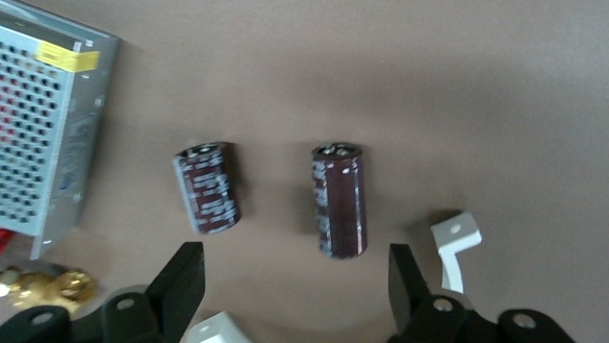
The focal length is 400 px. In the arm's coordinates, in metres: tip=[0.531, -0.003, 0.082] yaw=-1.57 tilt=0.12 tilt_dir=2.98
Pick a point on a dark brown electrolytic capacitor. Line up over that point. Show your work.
Dark brown electrolytic capacitor: pixel (336, 162)
Going straight down, the gripper lands at: (306, 191)
Gap right in the picture ≈ 0.018 m
Gap up in the picture ≈ 0.028 m
Picture right, in the arm's axes = (cos(yaw), sin(yaw)) = (cos(-1.57), sin(-1.57)) = (0.001, -1.000)
Picture up, in the arm's axes = (-sin(yaw), cos(yaw)) = (1.000, 0.001)
Move = gap right · picture right + gap up · picture up = 0.018 · (0.001, -1.000) + 0.028 · (1.000, 0.001) = (0.028, -0.018) m
New position = tip + move = (0.531, -0.003) + (0.028, -0.018) = (0.559, -0.021) m
Distance to move = √(0.028² + (-0.018)²) = 0.033 m
Lined up before moving (within 0.02 m)? 0.033 ≥ 0.02, so no
